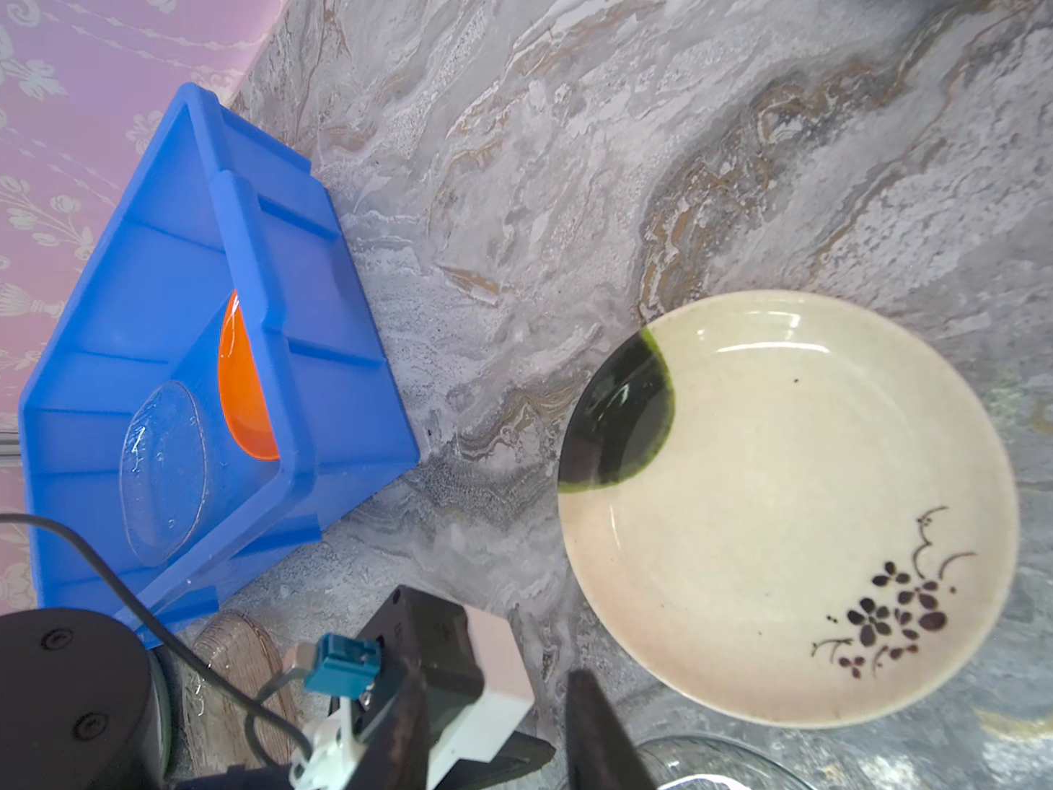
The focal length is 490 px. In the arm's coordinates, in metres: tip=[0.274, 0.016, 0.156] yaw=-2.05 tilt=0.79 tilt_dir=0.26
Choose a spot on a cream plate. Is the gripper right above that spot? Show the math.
Cream plate: pixel (788, 508)
Going straight down, the gripper lands at: (675, 570)
Gap right in the picture ≈ 0.044 m
Gap up in the picture ≈ 0.026 m
Picture right, in the arm's axes = (cos(yaw), sin(yaw)) = (cos(-2.05), sin(-2.05)) = (-0.461, -0.887)
Picture up, in the arm's axes = (-sin(yaw), cos(yaw)) = (0.887, -0.461)
Move = gap right · picture right + gap up · picture up = 0.044 · (-0.461, -0.887) + 0.026 · (0.887, -0.461) = (0.003, -0.051) m
New position = tip + move = (0.274, 0.016) + (0.003, -0.051) = (0.277, -0.035) m
Distance to move = √(0.003² + (-0.051)²) = 0.051 m
Lined up (within 0.02 m)? 0.051 ≥ 0.02, so no
